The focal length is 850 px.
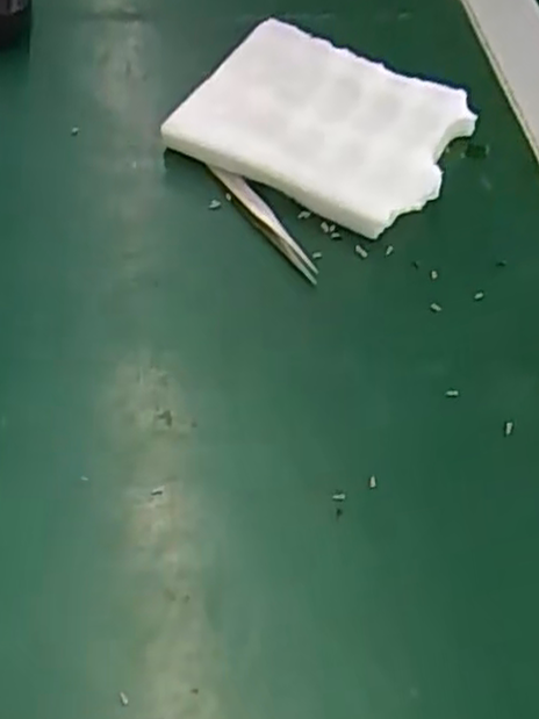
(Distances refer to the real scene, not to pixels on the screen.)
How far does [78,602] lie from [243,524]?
68 millimetres

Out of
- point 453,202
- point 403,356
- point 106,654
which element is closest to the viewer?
point 106,654

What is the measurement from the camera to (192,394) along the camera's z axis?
1.166 feet

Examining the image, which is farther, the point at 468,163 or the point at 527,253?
the point at 468,163

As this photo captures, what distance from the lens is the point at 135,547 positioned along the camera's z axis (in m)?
0.316

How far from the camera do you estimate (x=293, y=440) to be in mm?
351

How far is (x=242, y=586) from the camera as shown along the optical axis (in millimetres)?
314

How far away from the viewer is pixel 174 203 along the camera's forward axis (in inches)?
16.60

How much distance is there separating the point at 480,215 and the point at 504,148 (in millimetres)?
52

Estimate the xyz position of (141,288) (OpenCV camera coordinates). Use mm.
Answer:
(-60, -33, 392)

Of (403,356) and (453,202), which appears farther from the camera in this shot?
(453,202)

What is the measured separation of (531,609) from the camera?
31.8 cm

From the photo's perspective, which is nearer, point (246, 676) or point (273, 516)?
point (246, 676)

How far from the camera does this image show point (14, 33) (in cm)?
45.1

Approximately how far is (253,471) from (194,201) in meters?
0.152

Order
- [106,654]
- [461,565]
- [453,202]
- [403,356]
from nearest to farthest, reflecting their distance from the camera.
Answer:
[106,654]
[461,565]
[403,356]
[453,202]

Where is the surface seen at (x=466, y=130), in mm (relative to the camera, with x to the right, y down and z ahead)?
(104, -121, 456)

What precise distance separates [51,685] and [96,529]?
0.059 metres

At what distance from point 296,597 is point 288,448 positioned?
6.2 centimetres

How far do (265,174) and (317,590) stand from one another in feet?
0.679

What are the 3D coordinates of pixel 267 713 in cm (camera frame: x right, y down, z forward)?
(-0.1, 12.1, 28.8)

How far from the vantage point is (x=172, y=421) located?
1.140 ft

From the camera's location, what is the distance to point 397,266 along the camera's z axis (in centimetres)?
40.8
